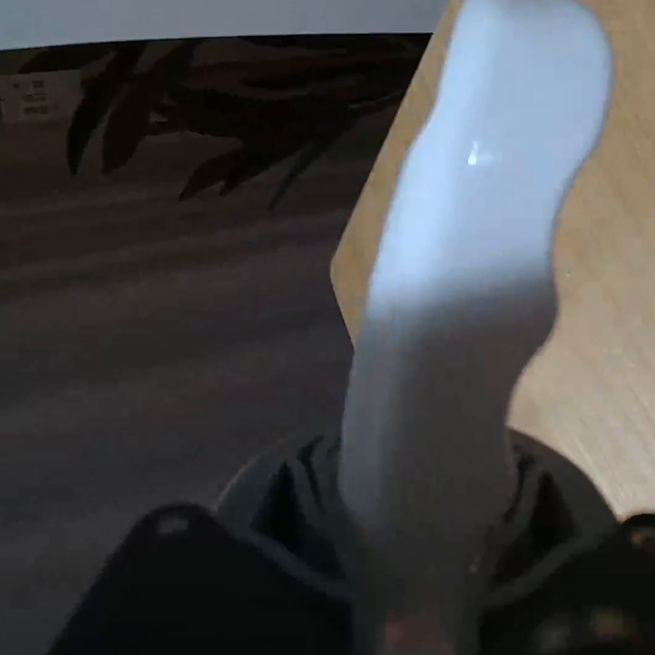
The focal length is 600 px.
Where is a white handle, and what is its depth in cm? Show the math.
Pixel: (460, 308)
Opposite edges: (357, 340), (517, 378)
Apparent span = √((517 − 357)² + (378 − 340)²) = 164 px
Real span ≈ 2.3 cm
Distance = focal length × real span / apparent span = 600 × 2.3 / 164 = 8.4 cm
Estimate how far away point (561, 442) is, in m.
0.291
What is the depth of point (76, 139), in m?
0.914
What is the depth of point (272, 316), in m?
1.127
